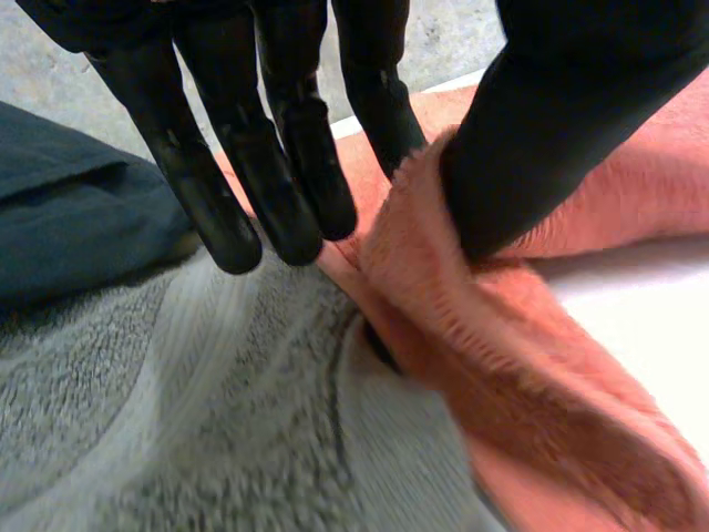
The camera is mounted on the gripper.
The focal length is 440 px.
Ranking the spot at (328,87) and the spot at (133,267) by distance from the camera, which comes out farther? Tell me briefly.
The spot at (328,87) lies farther out.

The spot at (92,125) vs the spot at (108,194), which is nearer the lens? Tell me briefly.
The spot at (108,194).

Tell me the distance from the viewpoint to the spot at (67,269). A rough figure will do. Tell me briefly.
Looks like 173 mm.

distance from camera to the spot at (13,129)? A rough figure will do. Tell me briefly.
Roughly 191 mm.

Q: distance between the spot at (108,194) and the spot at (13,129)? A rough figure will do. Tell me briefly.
About 45 mm apart.

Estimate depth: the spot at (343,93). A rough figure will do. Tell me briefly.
624 mm, roughly.

